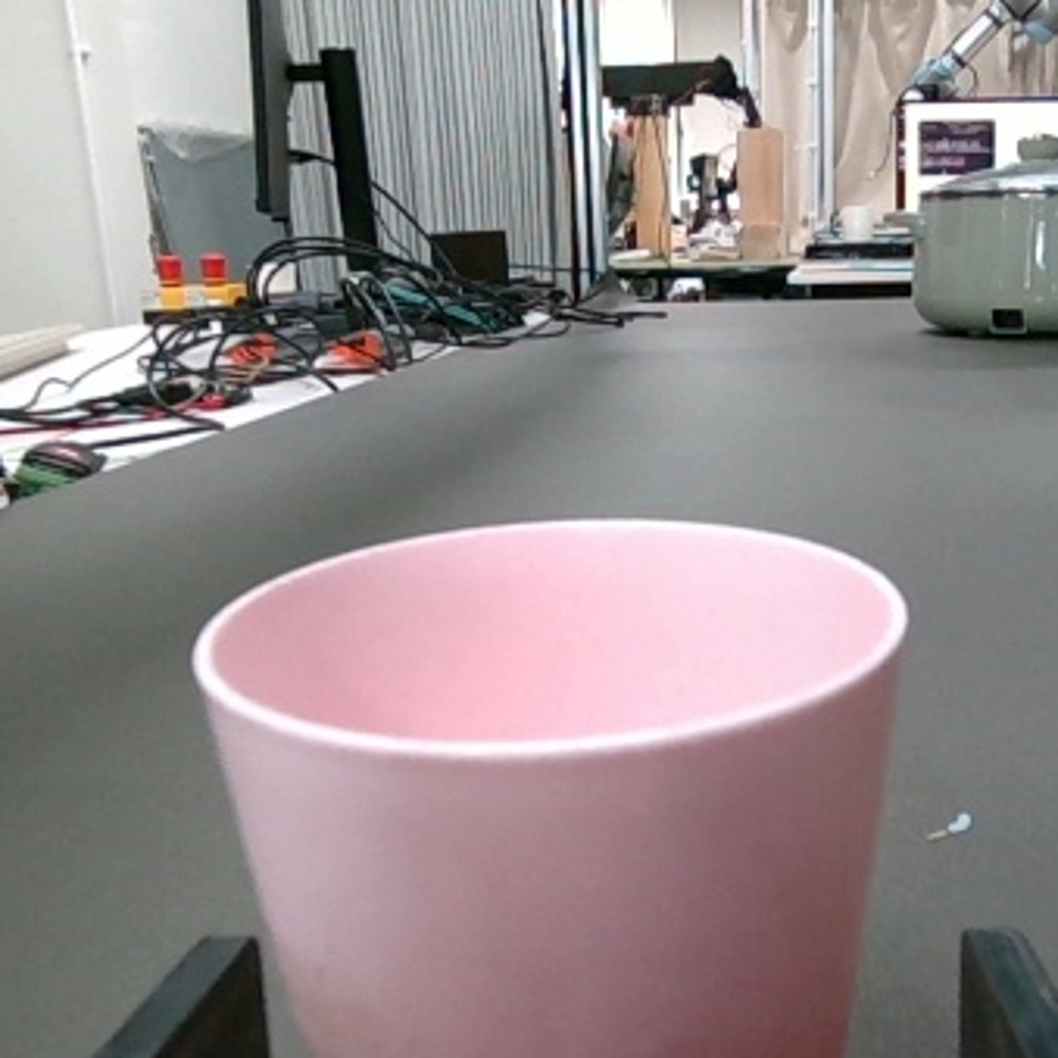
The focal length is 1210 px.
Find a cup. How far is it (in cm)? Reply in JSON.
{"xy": [550, 772], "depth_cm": 9.5}
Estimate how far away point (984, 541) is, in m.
0.459
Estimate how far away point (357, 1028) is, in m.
0.110
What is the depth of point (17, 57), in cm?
246.5
